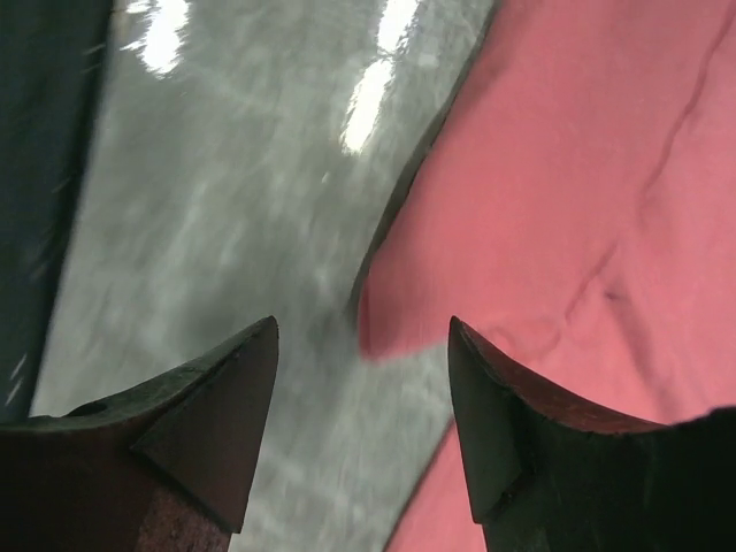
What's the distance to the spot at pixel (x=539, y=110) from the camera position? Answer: Roughly 0.19 m.
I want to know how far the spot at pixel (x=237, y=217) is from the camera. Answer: Roughly 0.18 m.
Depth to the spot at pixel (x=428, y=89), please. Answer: Roughly 0.18 m.
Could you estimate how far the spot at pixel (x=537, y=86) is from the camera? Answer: Roughly 0.19 m.
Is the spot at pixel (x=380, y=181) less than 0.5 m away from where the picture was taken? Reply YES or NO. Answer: YES.
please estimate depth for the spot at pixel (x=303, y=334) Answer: Roughly 0.20 m.
